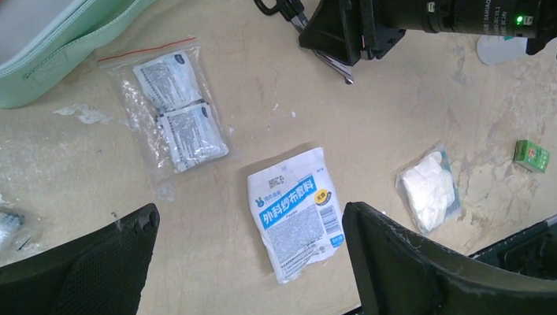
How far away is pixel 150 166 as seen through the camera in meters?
0.300

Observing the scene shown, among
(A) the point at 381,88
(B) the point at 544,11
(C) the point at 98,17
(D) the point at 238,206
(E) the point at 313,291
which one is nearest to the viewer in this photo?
(B) the point at 544,11

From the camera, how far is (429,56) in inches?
17.66

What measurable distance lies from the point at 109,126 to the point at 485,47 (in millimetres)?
507

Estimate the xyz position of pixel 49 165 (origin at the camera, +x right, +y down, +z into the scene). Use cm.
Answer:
(-18.5, 0.7, 26.9)

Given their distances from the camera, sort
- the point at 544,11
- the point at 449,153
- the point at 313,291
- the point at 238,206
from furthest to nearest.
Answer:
the point at 449,153 → the point at 313,291 → the point at 238,206 → the point at 544,11

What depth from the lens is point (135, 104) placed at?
0.964 ft

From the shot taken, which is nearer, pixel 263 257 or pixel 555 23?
pixel 555 23

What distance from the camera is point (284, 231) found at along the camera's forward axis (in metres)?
0.332

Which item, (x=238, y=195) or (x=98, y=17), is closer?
(x=98, y=17)

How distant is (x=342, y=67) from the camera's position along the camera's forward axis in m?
0.386

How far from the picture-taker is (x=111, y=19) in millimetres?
244

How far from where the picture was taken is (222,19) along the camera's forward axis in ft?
1.085

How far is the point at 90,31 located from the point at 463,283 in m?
0.263

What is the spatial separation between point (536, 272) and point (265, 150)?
469 mm

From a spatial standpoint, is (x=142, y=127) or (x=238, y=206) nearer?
(x=142, y=127)

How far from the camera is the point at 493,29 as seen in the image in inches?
8.71

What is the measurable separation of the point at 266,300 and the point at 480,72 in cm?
43.3

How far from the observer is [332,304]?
378 millimetres

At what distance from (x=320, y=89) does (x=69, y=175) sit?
25.7 centimetres

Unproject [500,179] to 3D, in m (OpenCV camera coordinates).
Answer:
(0.332, 0.032, 0.505)

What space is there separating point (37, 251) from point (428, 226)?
0.412 meters

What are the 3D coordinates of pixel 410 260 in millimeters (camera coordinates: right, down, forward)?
(36, 28, 94)
